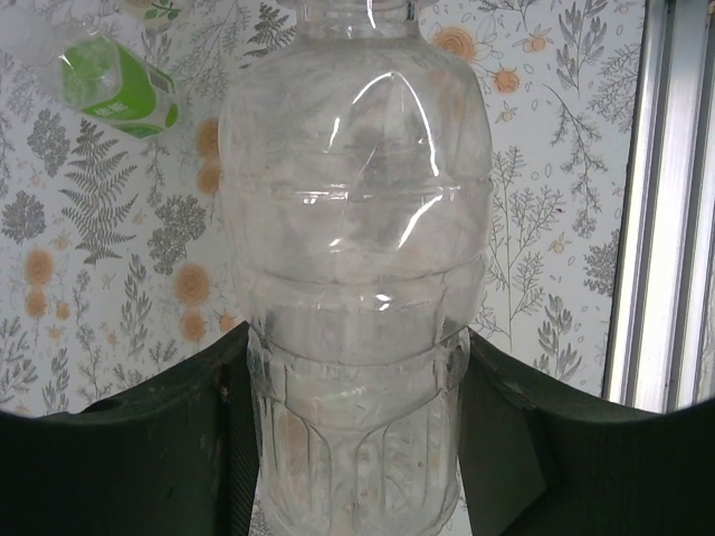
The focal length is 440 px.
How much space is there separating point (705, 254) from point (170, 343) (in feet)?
1.567

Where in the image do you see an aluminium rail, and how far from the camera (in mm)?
(670,201), 339 mm

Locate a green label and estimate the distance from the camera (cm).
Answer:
(117,91), 34.6 cm

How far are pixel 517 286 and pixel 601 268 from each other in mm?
66

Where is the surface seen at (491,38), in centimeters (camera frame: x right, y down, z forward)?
(11.8, -19.7, 37.1)

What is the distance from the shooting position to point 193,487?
0.078 metres

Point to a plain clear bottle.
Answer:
(355, 223)

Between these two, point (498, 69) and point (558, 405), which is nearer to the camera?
point (558, 405)

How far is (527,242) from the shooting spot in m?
0.363

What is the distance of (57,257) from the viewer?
1.564 feet

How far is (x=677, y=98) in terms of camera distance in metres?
0.339

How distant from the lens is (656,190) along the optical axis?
0.342m

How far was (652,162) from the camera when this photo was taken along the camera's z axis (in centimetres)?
34.2

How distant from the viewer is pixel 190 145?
0.439m

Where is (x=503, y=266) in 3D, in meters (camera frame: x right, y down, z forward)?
(0.126, -0.002, 0.368)

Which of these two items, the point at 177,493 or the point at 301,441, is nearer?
the point at 177,493

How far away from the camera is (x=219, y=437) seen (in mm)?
90

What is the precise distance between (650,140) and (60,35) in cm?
45.3

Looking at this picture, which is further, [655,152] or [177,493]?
[655,152]

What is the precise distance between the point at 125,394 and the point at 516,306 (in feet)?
1.109
